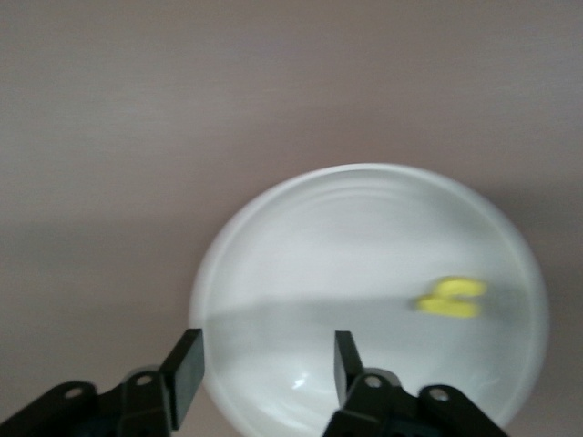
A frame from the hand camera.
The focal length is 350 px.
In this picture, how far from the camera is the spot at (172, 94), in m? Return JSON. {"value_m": 0.215}
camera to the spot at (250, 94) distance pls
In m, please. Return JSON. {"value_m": 0.211}
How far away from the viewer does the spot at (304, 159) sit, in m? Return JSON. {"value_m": 0.216}
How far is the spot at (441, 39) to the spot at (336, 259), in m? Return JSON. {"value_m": 0.141}
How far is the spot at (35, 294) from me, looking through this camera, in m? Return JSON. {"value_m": 0.247}
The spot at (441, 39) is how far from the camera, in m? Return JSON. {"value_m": 0.198}
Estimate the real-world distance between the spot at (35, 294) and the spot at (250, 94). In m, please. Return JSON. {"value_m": 0.207}
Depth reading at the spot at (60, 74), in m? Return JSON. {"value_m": 0.218}
